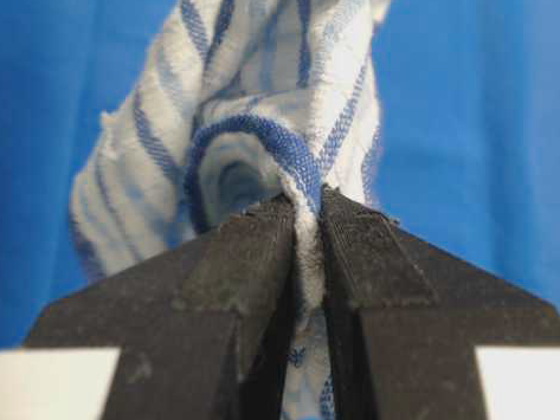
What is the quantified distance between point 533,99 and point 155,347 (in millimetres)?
461

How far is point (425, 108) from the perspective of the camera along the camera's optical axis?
50.3 centimetres

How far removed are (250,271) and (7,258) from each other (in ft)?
1.335

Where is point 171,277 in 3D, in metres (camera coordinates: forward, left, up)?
(0.105, 0.015, -0.009)

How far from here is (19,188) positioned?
0.495m

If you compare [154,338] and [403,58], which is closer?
[154,338]

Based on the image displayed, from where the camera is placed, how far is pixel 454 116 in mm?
500

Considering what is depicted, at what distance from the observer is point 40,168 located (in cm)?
50.0

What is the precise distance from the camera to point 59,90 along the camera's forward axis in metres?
0.520

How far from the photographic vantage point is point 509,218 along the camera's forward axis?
0.475 metres

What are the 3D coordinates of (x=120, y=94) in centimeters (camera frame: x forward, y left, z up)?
(51.7, 11.0, 8.0)

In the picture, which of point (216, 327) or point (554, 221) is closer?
point (216, 327)

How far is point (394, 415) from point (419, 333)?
0.013 meters

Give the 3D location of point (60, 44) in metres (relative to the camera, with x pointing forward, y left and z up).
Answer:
(0.533, 0.155, 0.117)

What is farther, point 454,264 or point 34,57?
point 34,57

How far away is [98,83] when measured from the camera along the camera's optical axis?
1.708 feet

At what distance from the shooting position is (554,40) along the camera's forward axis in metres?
0.515

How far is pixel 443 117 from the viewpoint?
500 mm

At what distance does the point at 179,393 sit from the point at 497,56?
1.572ft

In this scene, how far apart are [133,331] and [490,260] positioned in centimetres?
40.6
